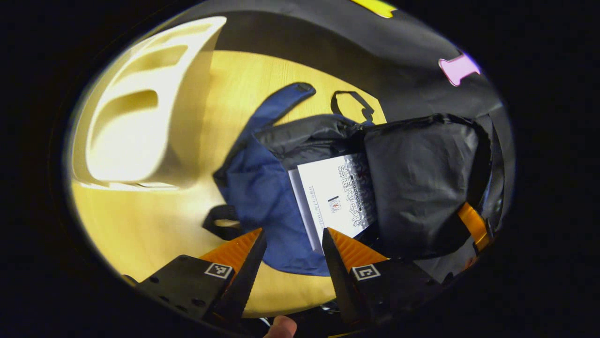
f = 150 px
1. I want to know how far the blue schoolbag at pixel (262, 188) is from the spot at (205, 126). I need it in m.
Roughly 0.15 m.
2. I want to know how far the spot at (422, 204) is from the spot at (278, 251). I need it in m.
Roughly 0.23 m.
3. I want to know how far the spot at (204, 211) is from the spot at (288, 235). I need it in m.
Roughly 0.13 m.
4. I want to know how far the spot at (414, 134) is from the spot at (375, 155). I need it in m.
Roughly 0.07 m.
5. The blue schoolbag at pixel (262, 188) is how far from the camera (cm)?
Close to 20 cm.
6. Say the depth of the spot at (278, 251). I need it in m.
It's 0.19 m away.
